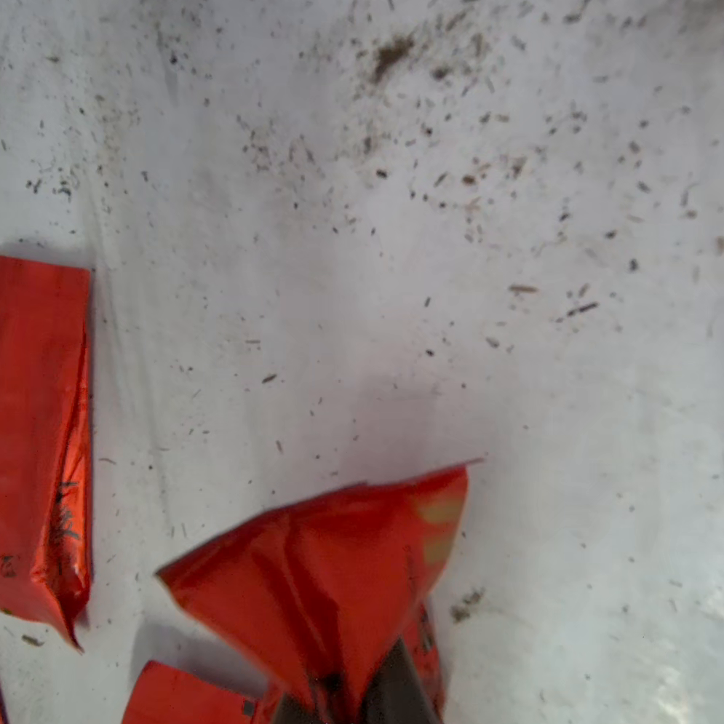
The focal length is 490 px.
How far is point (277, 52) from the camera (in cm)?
10.8
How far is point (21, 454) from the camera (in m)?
0.135
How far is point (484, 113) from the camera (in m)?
0.097
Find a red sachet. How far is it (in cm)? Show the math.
Position in the image: (9, 457)
Edges: (8, 257), (8, 613)
Apparent span = 613 - 257 = 356 px
Real span: about 10.1 cm
Distance from the camera = focal length * real span / apparent span = 490 * 10.1 / 356 = 13.9 cm
